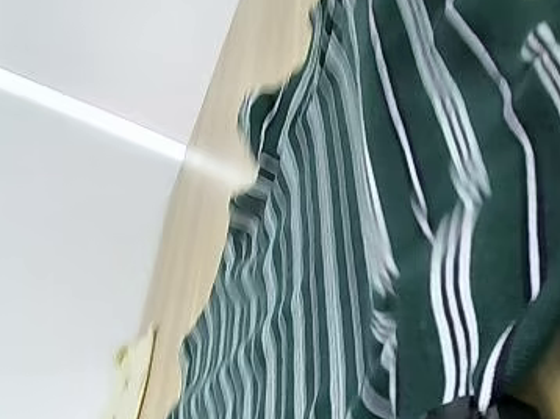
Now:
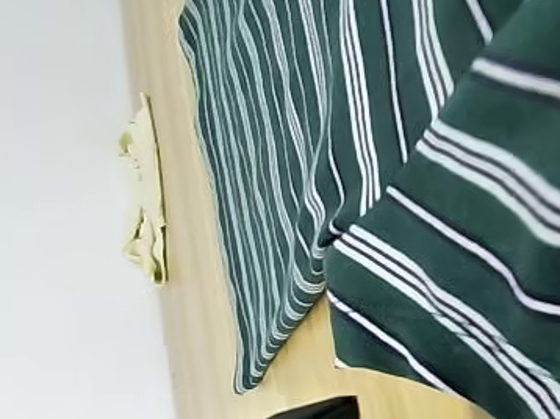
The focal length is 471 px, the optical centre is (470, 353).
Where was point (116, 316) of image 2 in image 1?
out of view
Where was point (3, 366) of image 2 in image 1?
out of view
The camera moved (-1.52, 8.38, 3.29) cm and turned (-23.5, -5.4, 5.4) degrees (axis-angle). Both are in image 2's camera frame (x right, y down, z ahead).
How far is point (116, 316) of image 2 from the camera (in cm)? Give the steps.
In image 1: out of view, so can't triangulate
Estimated depth ≈ 65.5 cm
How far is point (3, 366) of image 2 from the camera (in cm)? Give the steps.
In image 1: out of view, so can't triangulate
Estimated depth ≈ 57.4 cm
